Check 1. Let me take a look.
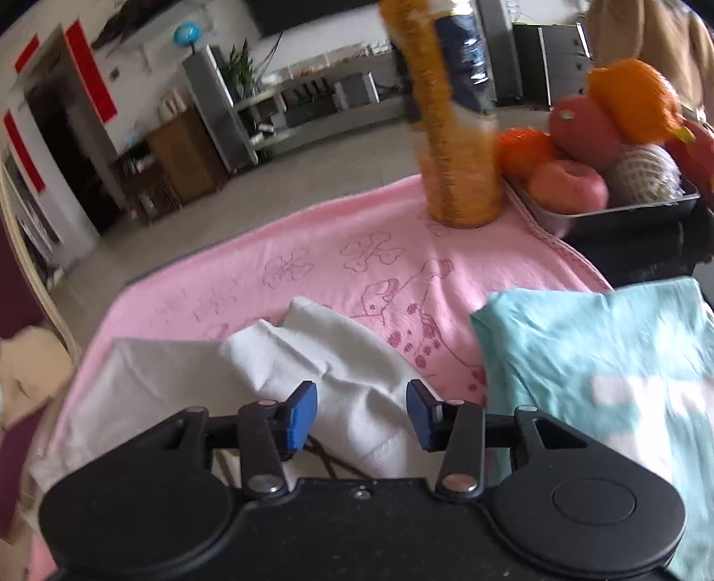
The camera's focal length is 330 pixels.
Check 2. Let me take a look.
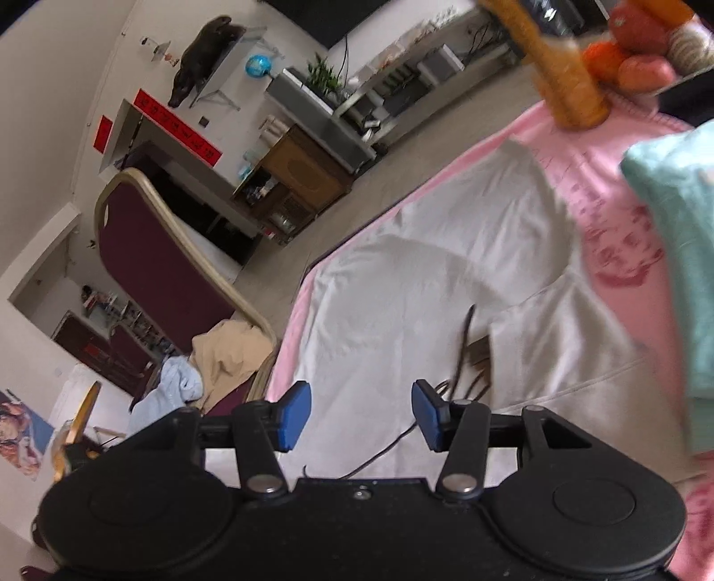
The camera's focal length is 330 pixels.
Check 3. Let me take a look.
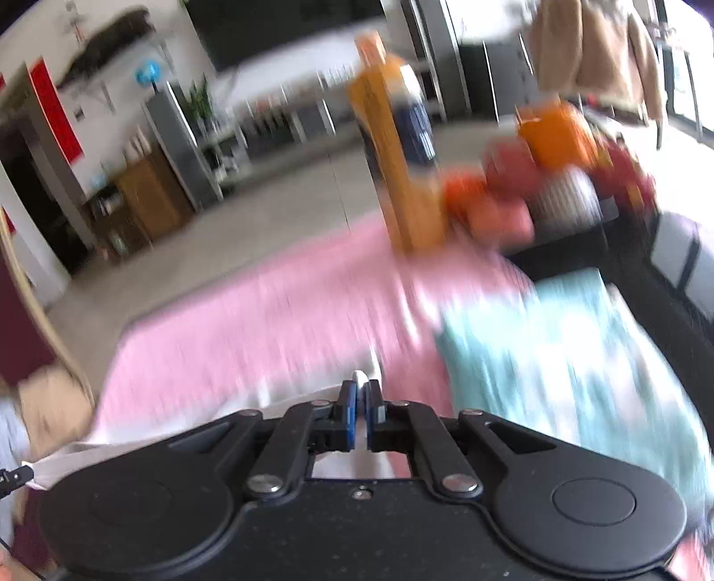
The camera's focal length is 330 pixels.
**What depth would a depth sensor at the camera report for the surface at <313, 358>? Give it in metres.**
0.372

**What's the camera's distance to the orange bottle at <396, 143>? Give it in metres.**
0.326

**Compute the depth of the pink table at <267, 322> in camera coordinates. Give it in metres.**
0.442

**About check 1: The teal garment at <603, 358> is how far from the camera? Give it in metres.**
0.141

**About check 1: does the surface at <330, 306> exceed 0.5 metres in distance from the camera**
No.

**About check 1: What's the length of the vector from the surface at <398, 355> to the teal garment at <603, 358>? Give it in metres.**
0.125

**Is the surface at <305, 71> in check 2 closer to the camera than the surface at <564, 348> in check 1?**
No.

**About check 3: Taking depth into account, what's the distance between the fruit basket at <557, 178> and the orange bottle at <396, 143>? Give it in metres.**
0.215

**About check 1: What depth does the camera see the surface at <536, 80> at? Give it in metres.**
1.467

